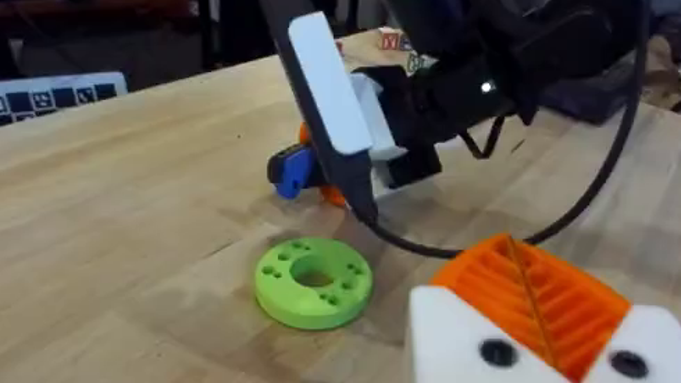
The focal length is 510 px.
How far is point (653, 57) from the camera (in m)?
1.45
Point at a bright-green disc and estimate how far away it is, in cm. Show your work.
Position in the image: (313, 279)
Edges: (255, 283), (371, 283)
Span in pixels = 371 − 255 = 116 px
True span ≈ 8.6 cm
Distance = focal length × true span ÷ span in pixels = 510 × 8.6 ÷ 116 = 37.8 cm
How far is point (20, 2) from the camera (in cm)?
116.5
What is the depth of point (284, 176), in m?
0.45
